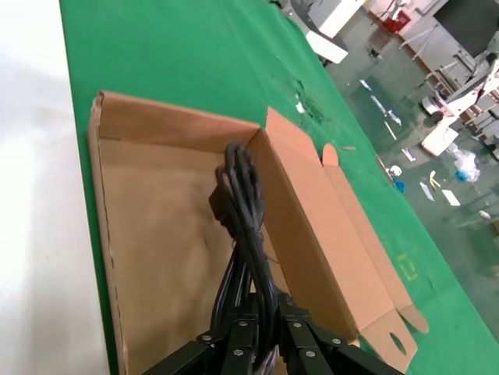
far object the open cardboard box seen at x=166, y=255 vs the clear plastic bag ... The clear plastic bag
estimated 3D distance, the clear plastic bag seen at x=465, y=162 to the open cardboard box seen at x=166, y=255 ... 4851 mm
